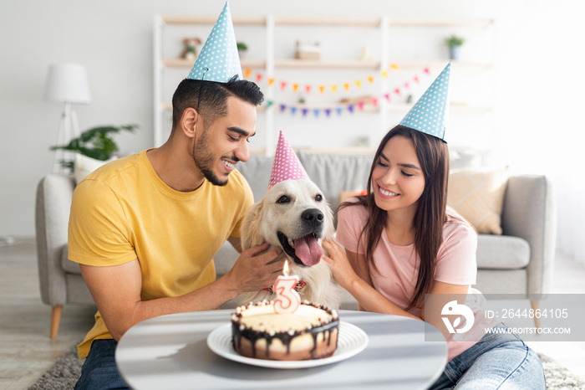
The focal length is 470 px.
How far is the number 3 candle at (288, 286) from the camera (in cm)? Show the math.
Edges: (286, 260), (287, 313)
Actual span ≈ 11.0 cm
Apparent span = √((287 - 286)² + (313 - 260)²) = 53 px
Depth = focal length · actual span / apparent span = 470 · 11.0 / 53 = 97.5 cm
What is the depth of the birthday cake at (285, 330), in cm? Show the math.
Edges: (231, 328), (339, 330)
Actual span ≈ 20.4 cm
Apparent span = √((339 - 231)² + (330 - 328)²) = 108 px
Depth = focal length · actual span / apparent span = 470 · 20.4 / 108 = 88.8 cm
